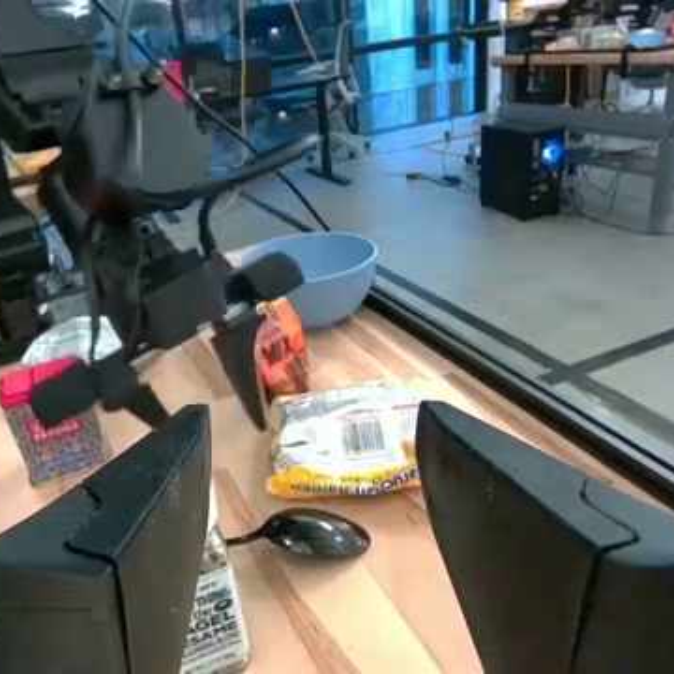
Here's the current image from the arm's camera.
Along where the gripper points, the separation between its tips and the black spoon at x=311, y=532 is 21 cm.
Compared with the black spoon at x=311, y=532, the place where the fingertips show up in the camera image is higher.
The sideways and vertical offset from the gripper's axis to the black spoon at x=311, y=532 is 2 cm to the right and 19 cm down.
